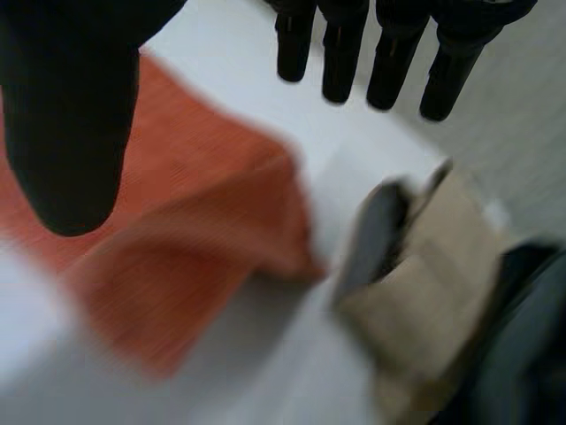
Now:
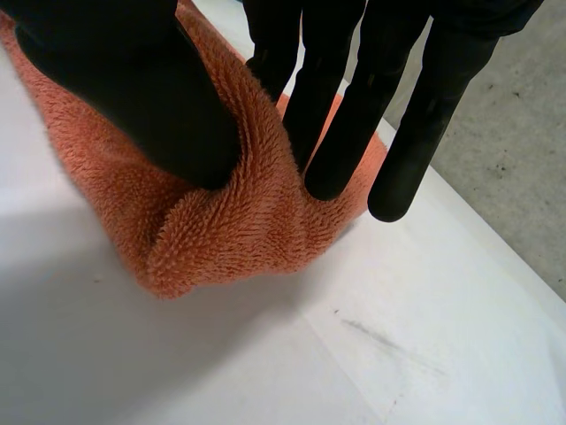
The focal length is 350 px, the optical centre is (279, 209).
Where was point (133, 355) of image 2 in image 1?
out of view
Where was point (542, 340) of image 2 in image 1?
[338, 144]
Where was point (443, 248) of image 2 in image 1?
[239, 82]
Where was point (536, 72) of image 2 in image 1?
out of view
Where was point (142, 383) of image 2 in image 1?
out of view
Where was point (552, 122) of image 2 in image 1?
out of view
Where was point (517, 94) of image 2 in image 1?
out of view
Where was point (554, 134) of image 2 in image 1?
out of view
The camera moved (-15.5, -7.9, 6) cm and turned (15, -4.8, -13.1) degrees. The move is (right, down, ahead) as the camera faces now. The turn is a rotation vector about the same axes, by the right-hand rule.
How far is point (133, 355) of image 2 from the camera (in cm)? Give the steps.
In image 1: out of view, so can't triangulate
Depth: about 11.2 cm
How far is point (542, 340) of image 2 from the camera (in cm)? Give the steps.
In image 1: (338, 144)
Lens distortion: small
Corrected for the turn = (338, 144) rotated by (-15, 4.8, 13.1) degrees = (371, 254)
Parallax in x = 371 - 542 = -171 px
Pixels from centre = 371 - 279 = 92 px
Depth = (focal length * move right - pixels from centre * move ahead) / parallax = (350 * (-15.5) - 92 * 6) / (-171) = (-5425 - 552) / (-171) = -5977 / (-171) = 35.0 cm
